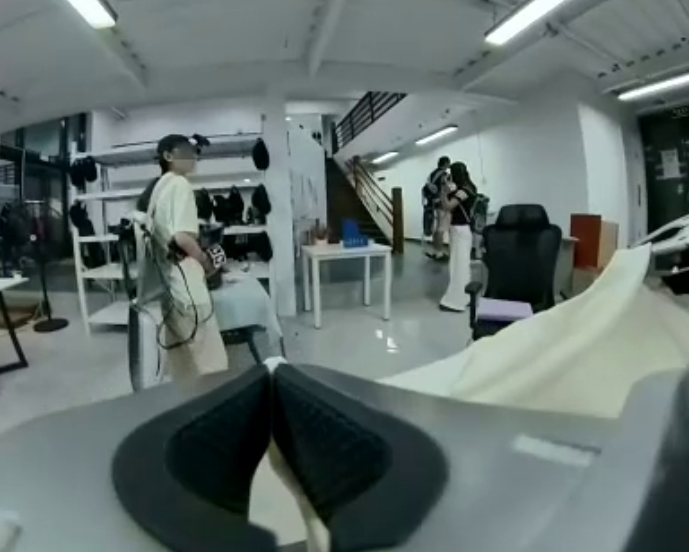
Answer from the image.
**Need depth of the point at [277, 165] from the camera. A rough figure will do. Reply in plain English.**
Maybe 2.6 meters.

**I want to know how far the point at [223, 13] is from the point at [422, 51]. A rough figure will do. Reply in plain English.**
Roughly 2.2 meters.

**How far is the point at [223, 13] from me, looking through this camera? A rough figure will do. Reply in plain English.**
Its depth is about 1.4 meters.

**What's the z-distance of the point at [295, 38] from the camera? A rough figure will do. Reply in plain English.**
Somewhere near 2.0 meters.

